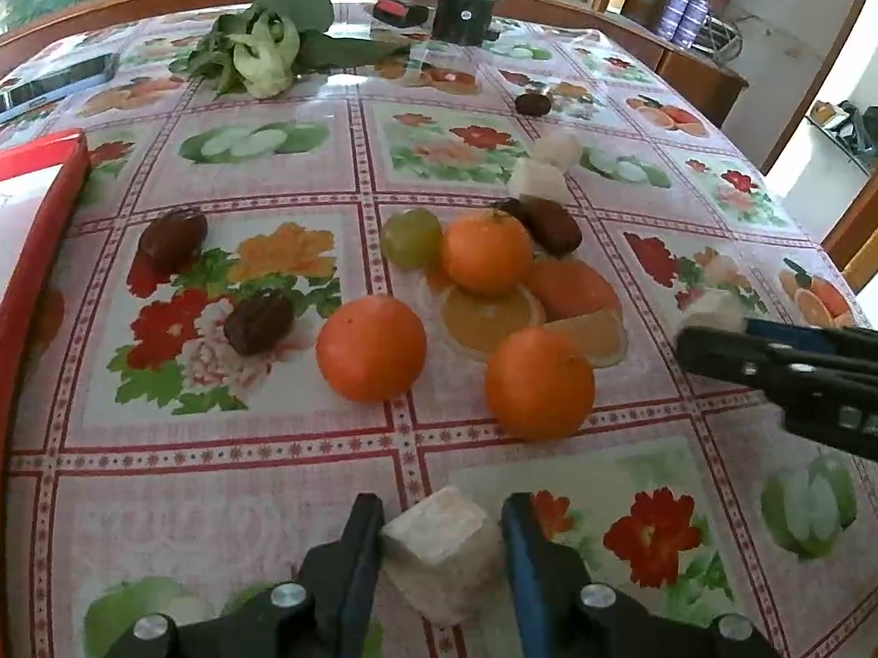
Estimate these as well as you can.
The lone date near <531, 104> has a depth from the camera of 293 millimeters.
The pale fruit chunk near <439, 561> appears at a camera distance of 97 millimeters.
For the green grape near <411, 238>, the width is 24 millimeters.
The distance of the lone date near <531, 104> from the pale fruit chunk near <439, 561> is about 321 millimeters.
